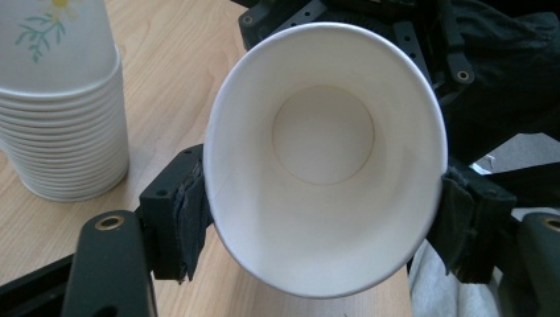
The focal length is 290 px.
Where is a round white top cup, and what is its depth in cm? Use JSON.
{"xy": [325, 147], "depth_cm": 14.6}
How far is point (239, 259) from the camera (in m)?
0.084
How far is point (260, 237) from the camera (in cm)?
9.4
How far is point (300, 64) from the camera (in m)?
0.098
